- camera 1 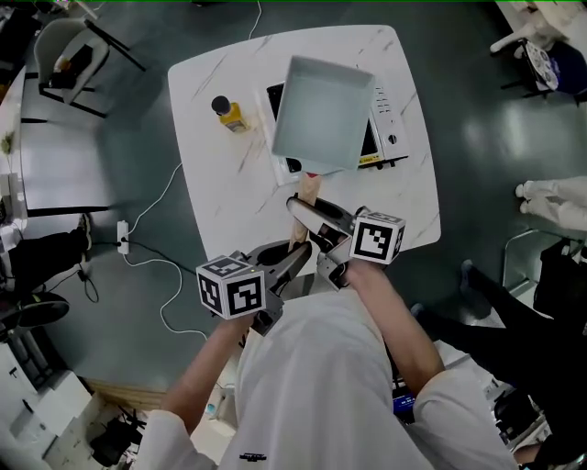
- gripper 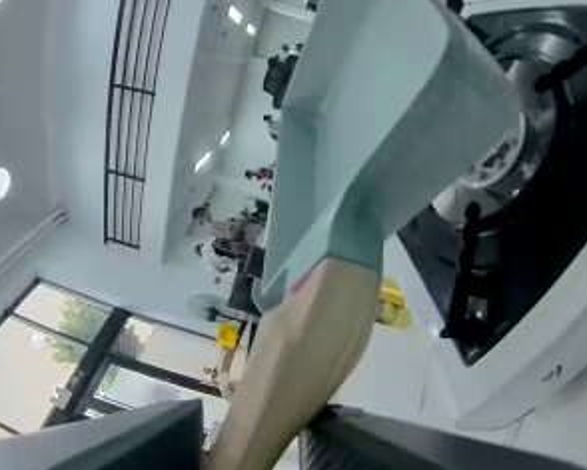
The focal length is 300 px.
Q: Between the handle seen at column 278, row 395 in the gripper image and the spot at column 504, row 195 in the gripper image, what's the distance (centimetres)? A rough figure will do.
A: Around 18 cm
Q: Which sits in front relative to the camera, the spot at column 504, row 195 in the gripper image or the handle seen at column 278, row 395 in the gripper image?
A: The handle seen at column 278, row 395 in the gripper image
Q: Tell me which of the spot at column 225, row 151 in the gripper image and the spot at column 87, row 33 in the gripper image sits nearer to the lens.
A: The spot at column 87, row 33 in the gripper image
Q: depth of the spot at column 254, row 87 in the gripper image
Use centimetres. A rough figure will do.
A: Around 534 cm
